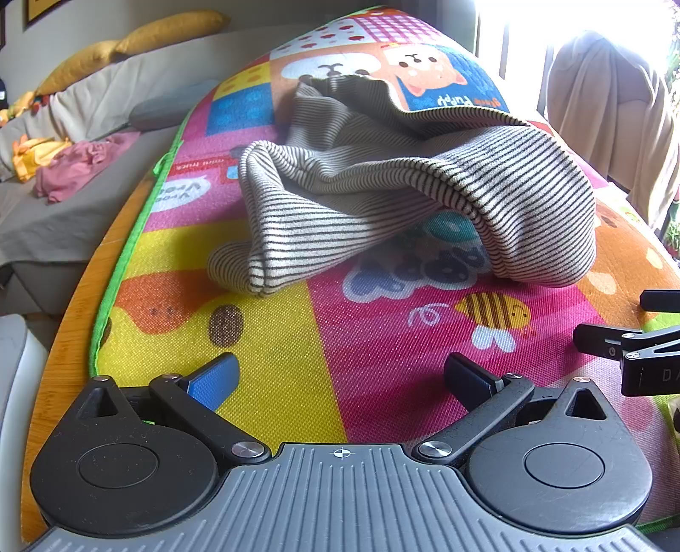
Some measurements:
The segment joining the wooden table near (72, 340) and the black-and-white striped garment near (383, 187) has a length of 0.242 m.
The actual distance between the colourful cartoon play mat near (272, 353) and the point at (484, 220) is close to 0.134 m.
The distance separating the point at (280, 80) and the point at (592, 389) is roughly 0.505 m.
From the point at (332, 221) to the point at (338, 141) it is 0.190 m.
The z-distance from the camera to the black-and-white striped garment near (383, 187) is 0.189 m.
